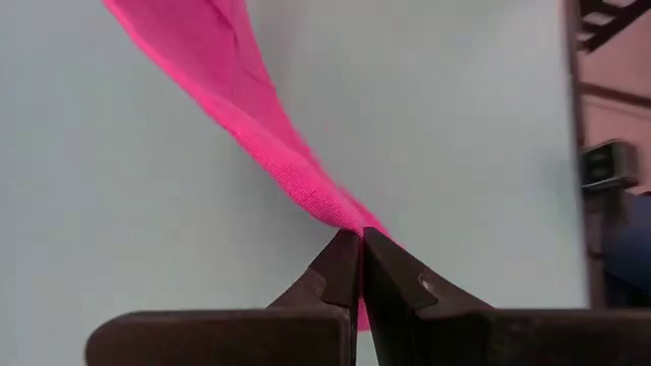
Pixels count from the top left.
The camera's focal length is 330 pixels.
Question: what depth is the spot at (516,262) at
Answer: The depth is 0.341m.

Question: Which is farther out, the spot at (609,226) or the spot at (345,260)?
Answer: The spot at (609,226) is more distant.

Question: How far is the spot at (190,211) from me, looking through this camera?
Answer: Close to 0.318m.

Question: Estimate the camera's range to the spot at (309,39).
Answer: I'd say 0.411m.

